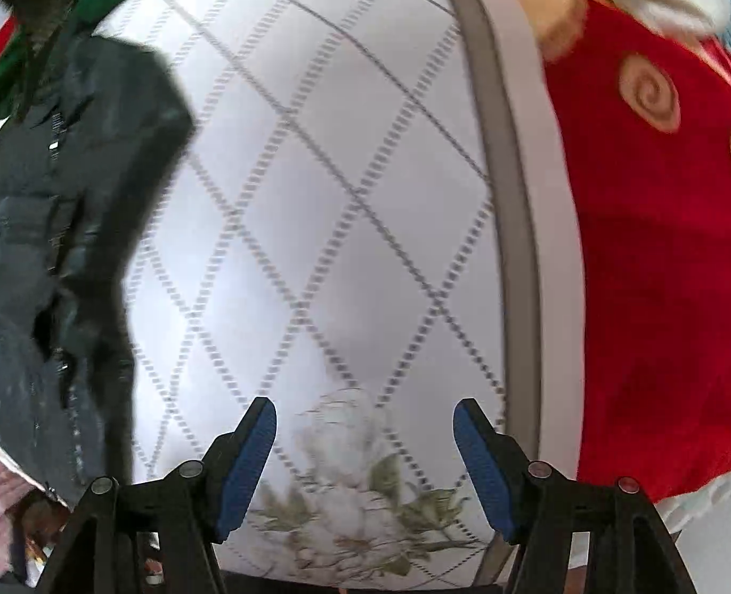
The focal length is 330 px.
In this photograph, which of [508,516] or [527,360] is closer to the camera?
[508,516]

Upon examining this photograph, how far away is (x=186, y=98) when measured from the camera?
16.8cm

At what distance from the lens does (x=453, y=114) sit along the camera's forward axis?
0.148 metres

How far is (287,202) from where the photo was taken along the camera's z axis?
16.5 centimetres

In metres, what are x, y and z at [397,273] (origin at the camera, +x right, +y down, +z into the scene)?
(0.016, -0.011, 0.158)

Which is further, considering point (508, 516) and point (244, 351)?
point (244, 351)

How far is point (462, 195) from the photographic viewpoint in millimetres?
151

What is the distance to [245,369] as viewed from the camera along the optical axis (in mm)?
174

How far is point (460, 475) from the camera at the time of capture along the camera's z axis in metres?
0.159

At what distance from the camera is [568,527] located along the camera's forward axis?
0.155 ft

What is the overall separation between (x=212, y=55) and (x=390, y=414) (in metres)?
0.260

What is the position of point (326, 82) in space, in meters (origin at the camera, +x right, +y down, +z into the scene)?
(-0.021, -0.121, 0.156)

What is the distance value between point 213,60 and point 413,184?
168 millimetres

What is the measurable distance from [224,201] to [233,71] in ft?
0.308

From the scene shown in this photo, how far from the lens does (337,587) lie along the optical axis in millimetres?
178

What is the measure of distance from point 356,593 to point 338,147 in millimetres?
301

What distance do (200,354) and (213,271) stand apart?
51 millimetres

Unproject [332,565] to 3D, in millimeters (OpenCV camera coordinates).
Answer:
(-23, 191, 176)

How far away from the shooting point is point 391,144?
0.154m

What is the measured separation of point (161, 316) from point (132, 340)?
0.037 meters

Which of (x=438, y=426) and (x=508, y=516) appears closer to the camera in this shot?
(x=508, y=516)
